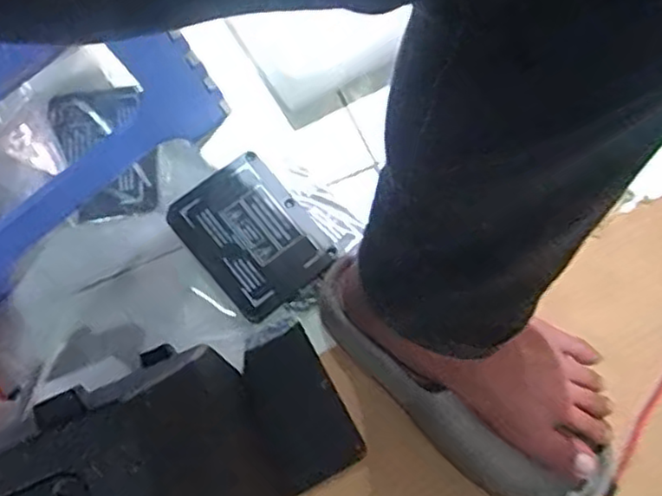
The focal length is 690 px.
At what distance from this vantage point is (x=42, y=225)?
643 millimetres

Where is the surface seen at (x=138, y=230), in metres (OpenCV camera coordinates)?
(-0.183, -0.017, 0.653)

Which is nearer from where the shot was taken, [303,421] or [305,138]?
[303,421]

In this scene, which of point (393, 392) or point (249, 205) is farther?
point (249, 205)

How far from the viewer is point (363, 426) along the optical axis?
58.5cm

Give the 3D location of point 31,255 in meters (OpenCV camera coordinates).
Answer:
(-0.276, 0.007, 0.635)

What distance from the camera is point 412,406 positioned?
0.568 m

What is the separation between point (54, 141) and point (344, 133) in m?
0.277

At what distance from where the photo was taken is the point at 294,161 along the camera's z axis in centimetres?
67.6

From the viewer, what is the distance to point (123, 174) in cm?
65.9

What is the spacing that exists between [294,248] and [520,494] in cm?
28.2

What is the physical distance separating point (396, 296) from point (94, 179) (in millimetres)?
339

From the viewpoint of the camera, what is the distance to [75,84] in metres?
0.694

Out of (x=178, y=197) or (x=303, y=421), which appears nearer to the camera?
(x=303, y=421)

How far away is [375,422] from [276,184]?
23.8cm

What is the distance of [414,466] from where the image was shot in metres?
0.576

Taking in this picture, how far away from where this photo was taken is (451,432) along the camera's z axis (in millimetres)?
544

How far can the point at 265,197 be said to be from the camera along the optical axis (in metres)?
0.648

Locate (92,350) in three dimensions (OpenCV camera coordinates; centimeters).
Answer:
(-21.0, 9.0, 60.7)

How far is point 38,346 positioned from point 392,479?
0.331 m

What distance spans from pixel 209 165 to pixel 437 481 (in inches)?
14.23
